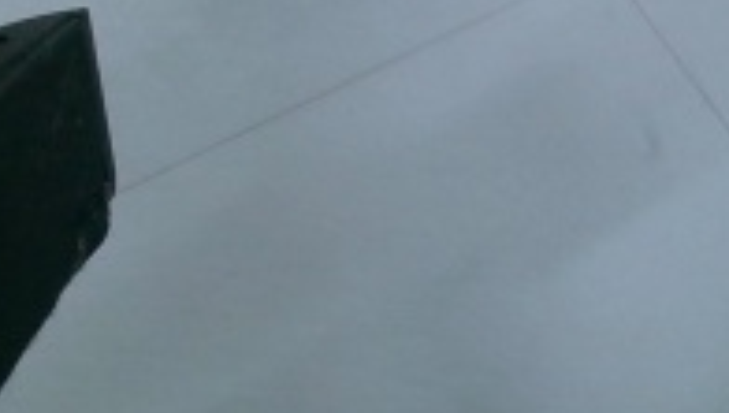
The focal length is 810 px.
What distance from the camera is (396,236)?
0.178 metres

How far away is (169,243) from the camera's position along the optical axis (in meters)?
0.178

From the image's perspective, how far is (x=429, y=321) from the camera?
172mm

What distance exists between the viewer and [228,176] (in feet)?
0.599

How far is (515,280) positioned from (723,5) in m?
0.091

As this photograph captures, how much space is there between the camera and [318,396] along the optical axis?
168 millimetres

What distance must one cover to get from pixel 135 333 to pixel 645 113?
0.405 feet

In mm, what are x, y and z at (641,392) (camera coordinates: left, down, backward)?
(-58, 38, -168)

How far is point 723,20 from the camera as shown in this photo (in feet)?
0.636

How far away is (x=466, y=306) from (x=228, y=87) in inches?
2.92

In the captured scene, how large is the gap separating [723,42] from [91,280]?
0.157 m

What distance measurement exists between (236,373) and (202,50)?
75 mm

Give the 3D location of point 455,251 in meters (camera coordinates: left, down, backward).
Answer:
(-0.020, 0.009, -0.177)

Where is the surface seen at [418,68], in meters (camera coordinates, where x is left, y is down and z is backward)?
(-0.013, -0.033, -0.190)

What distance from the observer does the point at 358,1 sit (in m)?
0.196

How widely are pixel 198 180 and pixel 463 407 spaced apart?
2.94 inches

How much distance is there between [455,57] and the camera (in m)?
0.191

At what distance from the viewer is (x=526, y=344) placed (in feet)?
0.560
